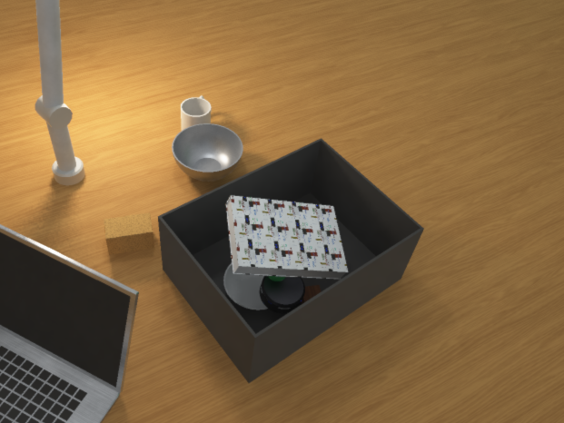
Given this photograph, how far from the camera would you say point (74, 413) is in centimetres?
94.9

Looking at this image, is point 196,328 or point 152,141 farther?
point 152,141

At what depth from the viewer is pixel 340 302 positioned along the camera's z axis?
1057 mm

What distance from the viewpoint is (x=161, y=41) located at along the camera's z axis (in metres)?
1.695

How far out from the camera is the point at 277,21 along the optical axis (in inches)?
72.11

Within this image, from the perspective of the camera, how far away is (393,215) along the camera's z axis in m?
1.134

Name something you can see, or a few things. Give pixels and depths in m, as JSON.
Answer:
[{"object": "can", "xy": [282, 293], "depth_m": 1.076}, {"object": "bowl", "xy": [207, 151], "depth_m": 1.392}, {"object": "mug", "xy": [194, 109], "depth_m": 1.437}, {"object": "laptop", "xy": [13, 345], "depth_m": 1.014}]

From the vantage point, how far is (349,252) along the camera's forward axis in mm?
1242

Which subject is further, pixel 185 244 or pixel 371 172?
pixel 371 172

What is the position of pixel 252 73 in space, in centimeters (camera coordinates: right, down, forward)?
(-8.4, -39.6, 163.4)

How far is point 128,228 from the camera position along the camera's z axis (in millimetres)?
1158

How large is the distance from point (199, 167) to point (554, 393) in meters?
0.883

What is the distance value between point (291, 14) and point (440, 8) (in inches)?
21.18

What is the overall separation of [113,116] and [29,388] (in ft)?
2.403

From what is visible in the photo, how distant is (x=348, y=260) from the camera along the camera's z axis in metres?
1.227

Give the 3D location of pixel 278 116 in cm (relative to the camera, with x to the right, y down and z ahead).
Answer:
(-1.0, -25.4, 152.1)

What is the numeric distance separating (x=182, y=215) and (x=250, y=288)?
8.16 inches
